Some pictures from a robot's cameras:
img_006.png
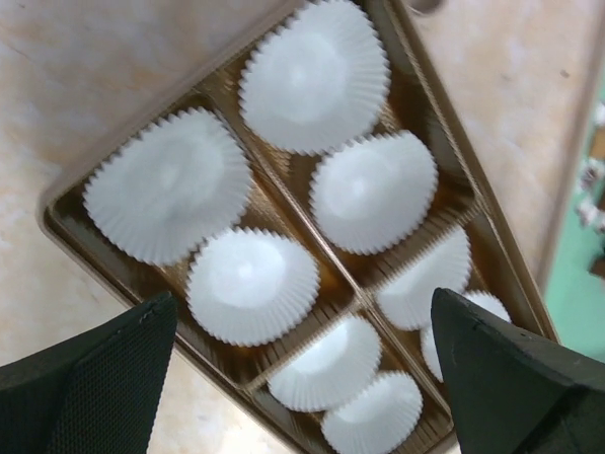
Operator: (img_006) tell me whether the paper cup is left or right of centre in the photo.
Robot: left
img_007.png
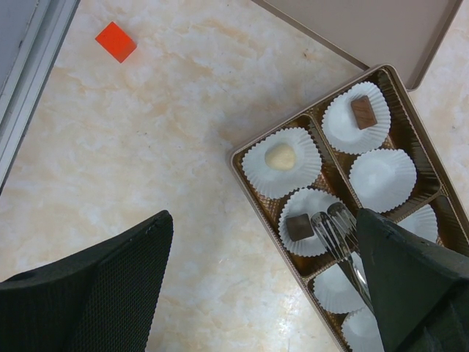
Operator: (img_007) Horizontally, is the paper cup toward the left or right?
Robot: right
